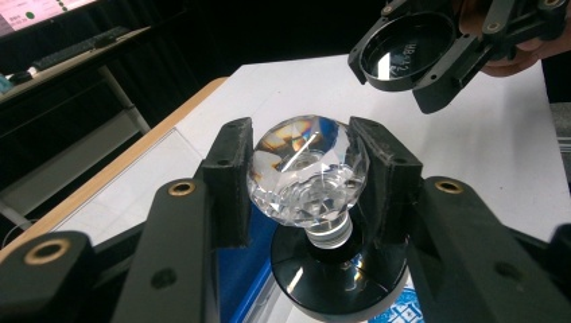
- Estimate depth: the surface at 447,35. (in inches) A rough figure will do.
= 7
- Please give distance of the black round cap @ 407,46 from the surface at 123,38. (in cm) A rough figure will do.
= 136
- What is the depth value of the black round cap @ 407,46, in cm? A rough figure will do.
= 18
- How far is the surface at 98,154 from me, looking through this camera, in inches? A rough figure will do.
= 63
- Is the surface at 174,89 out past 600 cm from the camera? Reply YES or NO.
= NO
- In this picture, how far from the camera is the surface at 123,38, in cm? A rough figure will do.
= 122
